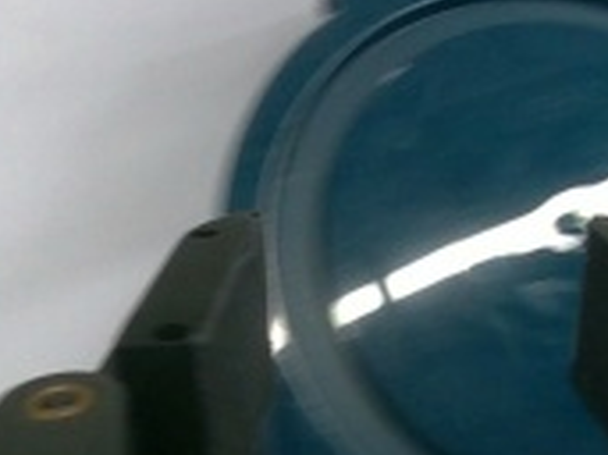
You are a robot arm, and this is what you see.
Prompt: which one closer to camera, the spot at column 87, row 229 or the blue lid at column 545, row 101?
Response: blue lid at column 545, row 101

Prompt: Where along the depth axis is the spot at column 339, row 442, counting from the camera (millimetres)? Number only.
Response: 146

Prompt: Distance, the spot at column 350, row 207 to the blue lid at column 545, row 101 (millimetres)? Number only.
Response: 51

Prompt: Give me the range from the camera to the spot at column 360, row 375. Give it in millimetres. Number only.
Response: 153

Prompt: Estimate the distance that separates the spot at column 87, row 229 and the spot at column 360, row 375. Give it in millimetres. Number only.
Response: 108

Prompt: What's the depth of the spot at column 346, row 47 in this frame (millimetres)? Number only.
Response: 175

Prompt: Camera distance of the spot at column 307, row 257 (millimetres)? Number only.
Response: 161

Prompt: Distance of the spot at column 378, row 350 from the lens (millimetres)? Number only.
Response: 155

